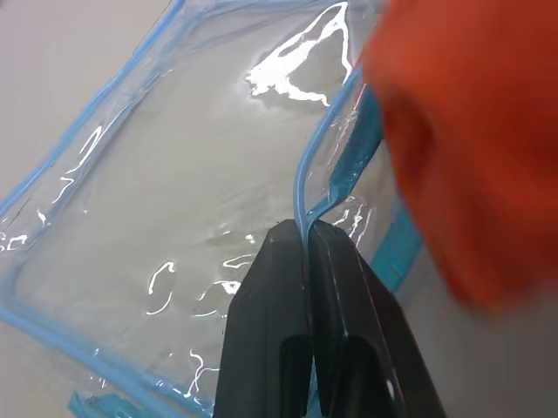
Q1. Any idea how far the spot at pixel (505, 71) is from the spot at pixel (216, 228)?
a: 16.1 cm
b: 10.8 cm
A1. b

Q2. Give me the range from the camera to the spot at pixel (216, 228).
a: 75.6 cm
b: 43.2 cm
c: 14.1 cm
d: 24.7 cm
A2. c

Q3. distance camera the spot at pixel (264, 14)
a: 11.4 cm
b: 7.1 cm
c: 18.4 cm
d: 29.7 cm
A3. c

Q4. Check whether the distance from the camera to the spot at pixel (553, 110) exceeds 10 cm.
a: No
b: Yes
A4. a

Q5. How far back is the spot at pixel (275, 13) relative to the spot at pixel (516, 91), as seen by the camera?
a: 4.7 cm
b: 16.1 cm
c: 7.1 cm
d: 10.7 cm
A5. d

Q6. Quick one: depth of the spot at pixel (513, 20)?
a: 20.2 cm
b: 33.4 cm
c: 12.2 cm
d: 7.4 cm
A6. d

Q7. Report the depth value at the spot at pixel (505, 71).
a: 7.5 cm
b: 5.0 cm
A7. a

